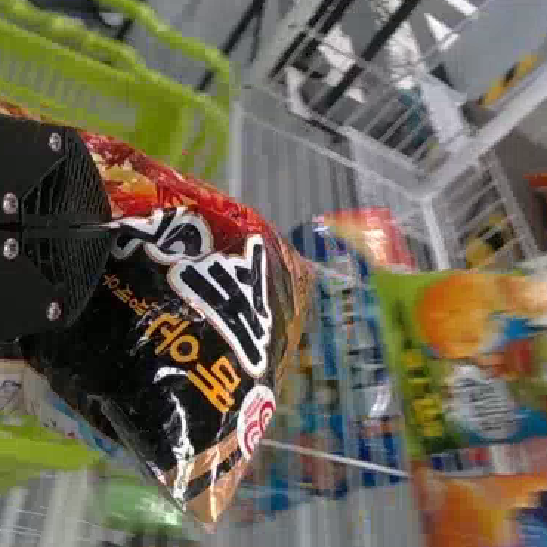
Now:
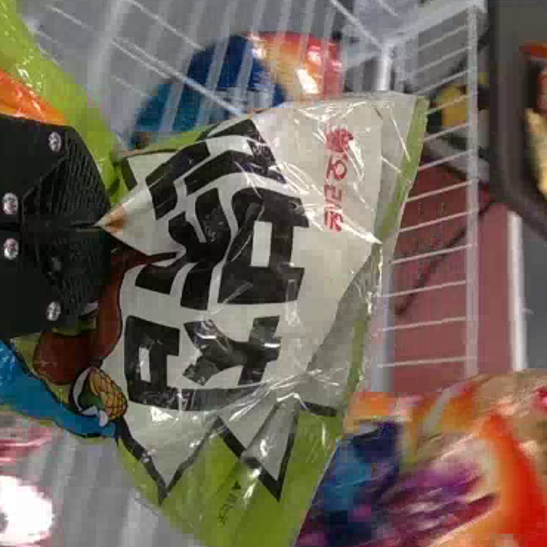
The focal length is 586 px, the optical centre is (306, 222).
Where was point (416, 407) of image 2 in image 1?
out of view
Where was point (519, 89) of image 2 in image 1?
[537, 215]
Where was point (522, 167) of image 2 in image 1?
out of view
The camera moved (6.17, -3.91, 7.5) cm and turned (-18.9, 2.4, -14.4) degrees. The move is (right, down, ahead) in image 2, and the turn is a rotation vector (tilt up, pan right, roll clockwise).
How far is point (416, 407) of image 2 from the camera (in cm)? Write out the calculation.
Same point in image 1: out of view, so can't triangulate
Depth by eye ≈ 31.8 cm
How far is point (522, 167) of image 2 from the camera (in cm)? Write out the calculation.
Same point in image 1: out of view, so can't triangulate
Depth by eye ≈ 117.3 cm
